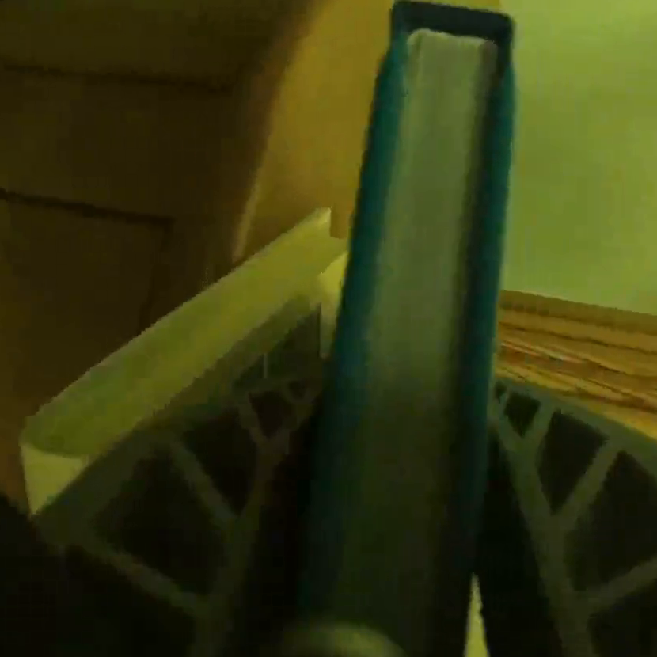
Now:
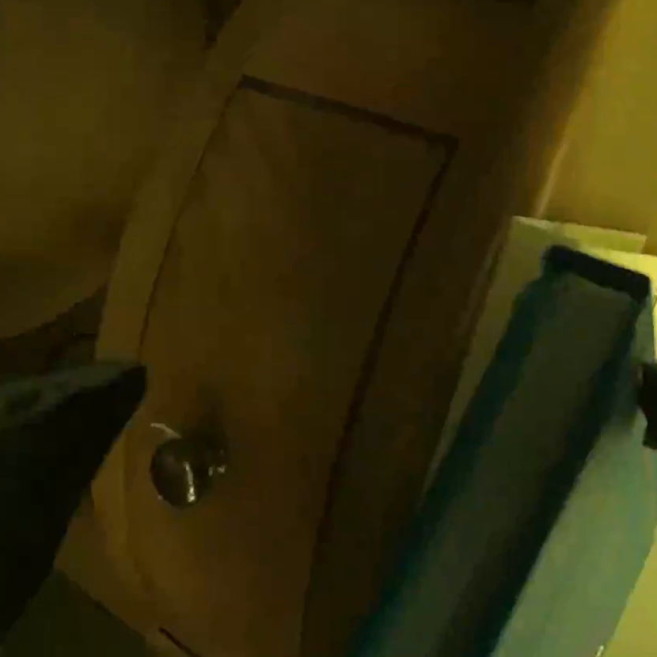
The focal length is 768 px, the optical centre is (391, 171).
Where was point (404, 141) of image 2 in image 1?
[127, 228]
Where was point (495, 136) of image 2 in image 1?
[191, 217]
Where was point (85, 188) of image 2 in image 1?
out of view
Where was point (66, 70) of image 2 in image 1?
out of view
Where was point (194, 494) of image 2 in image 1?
out of view
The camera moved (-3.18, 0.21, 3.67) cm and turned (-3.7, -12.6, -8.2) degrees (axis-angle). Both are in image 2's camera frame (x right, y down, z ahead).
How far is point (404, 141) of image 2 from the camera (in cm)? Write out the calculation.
Same point in image 1: (127, 228)
Lens distortion: small
Without the rotation = (127, 228) rotated by (3.7, 12.6, 8.2) degrees = (303, 152)
Shift in x = 303 - 404 = -101 px
Pixels from centre = 303 - 391 = -88 px
Depth = (focal length * move right - pixels from centre * move ahead) / shift = (768 * (-3.18) - (-88) * 3.67) / (-101) = (-2442.24 - (-322.96)) / (-101) = -2119.28 / (-101) = 21.0 cm
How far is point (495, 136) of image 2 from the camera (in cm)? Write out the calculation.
Same point in image 1: (191, 217)
Lens distortion: small
Without the rotation = (191, 217) rotated by (3.7, 12.6, 8.2) degrees = (363, 150)
Shift in x = 363 - 495 = -132 px
Pixels from centre = 363 - 391 = -28 px
Depth = (focal length * move right - pixels from centre * move ahead) / shift = (768 * (-3.18) - (-28) * 3.67) / (-132) = (-2442.24 - (-102.76)) / (-132) = -2339.48 / (-132) = 17.7 cm
